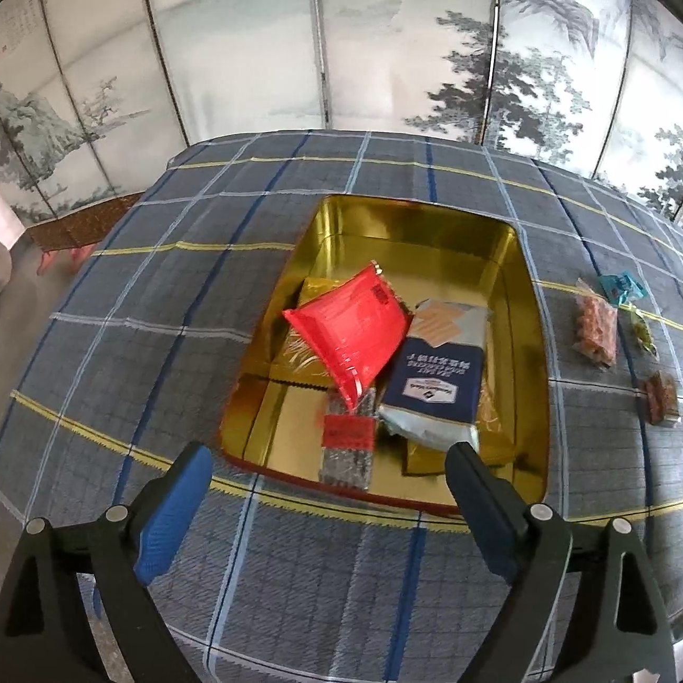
Camera-to-red packet at (356, 331) range in cm? A rough figure will do. ~19 cm
Which is more close to camera, the gold-lined tin at (435, 231) or the red label at (350, 441)? The red label
Whats the length of the red label at (350, 441)
Measure in cm. A rough figure will do. ~3 cm
How wide is the red label at (350, 441) where the fingers would close on it in cm? A rough figure will do. ~2 cm
